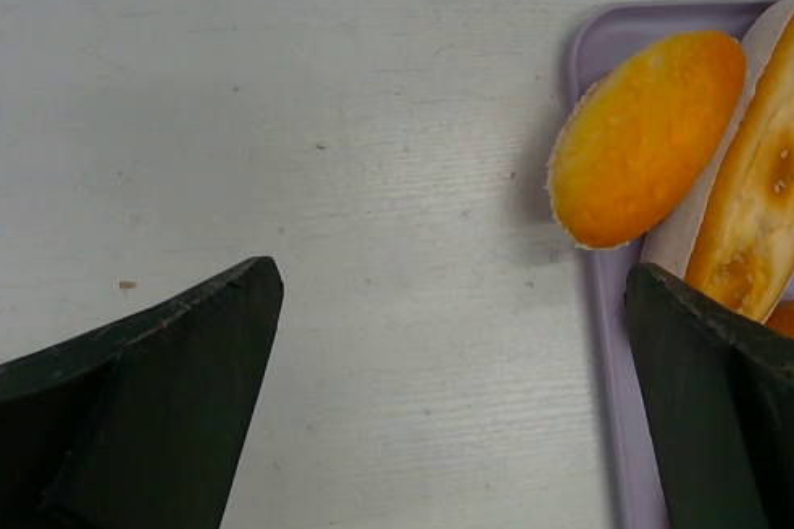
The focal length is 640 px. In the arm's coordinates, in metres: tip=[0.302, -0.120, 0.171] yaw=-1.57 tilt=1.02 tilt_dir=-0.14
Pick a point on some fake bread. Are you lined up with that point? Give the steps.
Fake bread: pixel (733, 239)
Going straight down, the gripper lands at: (390, 277)
Offset right in the image ≈ 0.152 m
Offset up in the image ≈ 0.018 m
Image right, in the arm's axes = (cos(yaw), sin(yaw)) = (cos(-1.57), sin(-1.57)) = (0.001, -1.000)
Image up, in the arm's axes = (-sin(yaw), cos(yaw)) = (1.000, 0.001)
Move = offset right * image right + offset up * image up = 0.152 * (0.001, -1.000) + 0.018 * (1.000, 0.001) = (0.018, -0.152) m
New position = tip + move = (0.302, -0.120) + (0.018, -0.152) = (0.320, -0.272) m
Length of the move = sqrt(0.018^2 + (-0.152)^2) = 0.153 m
Lined up (within 0.02 m)? 0.153 >= 0.02, so no
